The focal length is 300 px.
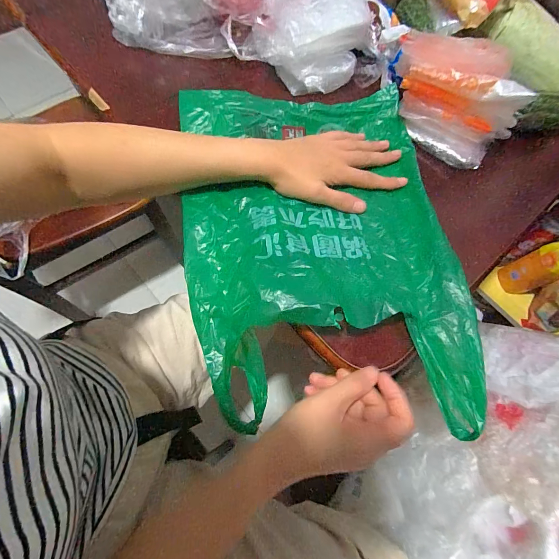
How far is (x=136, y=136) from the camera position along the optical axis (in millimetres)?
313

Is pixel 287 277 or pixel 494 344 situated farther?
pixel 494 344

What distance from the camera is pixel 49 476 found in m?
0.206

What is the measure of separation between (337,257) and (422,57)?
260 mm

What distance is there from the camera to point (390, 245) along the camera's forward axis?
0.340 m

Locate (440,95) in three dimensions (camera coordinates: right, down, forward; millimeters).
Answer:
(187, -214, 353)

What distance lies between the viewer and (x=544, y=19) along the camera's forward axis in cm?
40.4

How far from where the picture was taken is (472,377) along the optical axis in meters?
0.274

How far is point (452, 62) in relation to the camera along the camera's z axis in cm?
33.6

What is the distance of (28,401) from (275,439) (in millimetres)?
181

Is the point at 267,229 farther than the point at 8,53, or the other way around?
the point at 8,53

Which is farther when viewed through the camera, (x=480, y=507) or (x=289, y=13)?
(x=289, y=13)

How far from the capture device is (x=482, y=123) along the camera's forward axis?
360 mm

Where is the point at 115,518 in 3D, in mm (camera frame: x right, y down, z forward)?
(-174, 253, 322)

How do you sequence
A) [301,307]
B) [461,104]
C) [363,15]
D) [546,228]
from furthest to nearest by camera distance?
[546,228] → [363,15] → [461,104] → [301,307]

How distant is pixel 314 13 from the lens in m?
0.389

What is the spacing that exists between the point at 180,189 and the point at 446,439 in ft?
1.504

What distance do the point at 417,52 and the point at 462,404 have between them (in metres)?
0.393

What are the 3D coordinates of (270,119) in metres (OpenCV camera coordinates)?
(-0.011, -0.203, 0.385)

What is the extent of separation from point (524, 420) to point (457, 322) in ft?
0.638

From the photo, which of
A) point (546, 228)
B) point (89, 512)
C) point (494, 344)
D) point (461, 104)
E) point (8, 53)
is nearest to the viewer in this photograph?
point (89, 512)

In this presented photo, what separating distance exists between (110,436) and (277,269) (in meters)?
0.287

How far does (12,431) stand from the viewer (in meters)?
0.199
